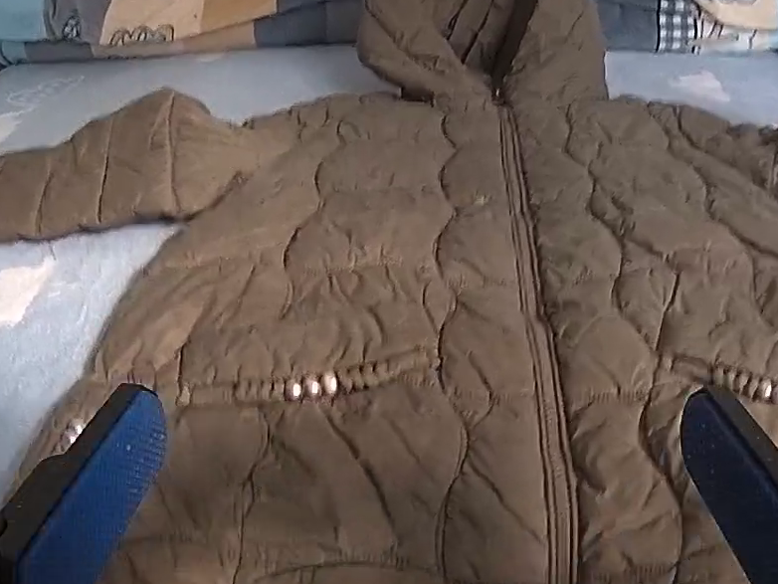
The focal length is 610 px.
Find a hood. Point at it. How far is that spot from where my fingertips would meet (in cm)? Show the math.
Where the fingertips would meet: at (422, 371), depth: about 13.1 cm
Hood: at (476, 3), depth: about 74.3 cm
Forward = object depth - fingertip depth = 74.3 - 13.1 = 61.2 cm
Right of the fingertips: about 6.7 cm
Down from the fingertips: about -29.9 cm
Total distance = sqrt(forward^2 + right^2 + down^2) = sqrt(61.2^2 + 6.7^2 + (-29.9)^2) = 68.4 cm
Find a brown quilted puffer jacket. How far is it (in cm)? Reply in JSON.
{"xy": [426, 326], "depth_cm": 33.9}
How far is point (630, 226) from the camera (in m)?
0.416
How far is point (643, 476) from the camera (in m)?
0.258
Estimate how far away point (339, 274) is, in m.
0.375
